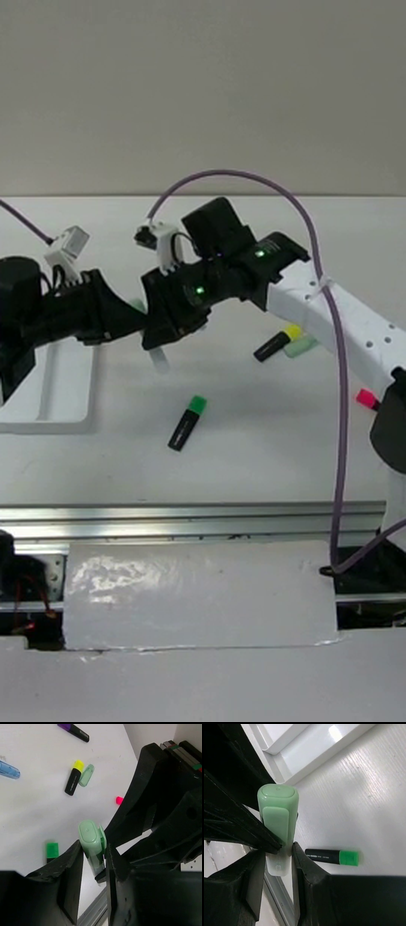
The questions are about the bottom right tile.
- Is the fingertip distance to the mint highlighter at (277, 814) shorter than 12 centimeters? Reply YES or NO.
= YES
